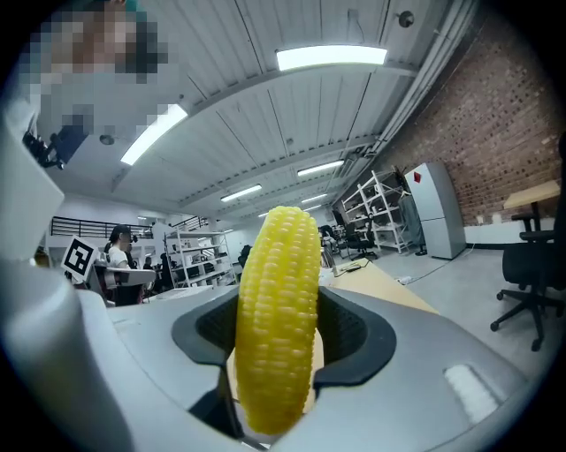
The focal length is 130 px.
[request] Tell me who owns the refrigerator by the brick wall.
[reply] I can't tell who owns it from the photo.
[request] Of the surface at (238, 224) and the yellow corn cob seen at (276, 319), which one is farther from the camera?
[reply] the surface at (238, 224)
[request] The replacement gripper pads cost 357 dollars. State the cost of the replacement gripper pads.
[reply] 357 dollars.
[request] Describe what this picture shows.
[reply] A gripper holds a yellow corn cob upright in a large room with shelves, office chairs, a refrigerator and a person in the background.
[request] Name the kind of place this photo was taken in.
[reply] It looks like an indoor workspace or lab with a white ceiling and a brick wall.
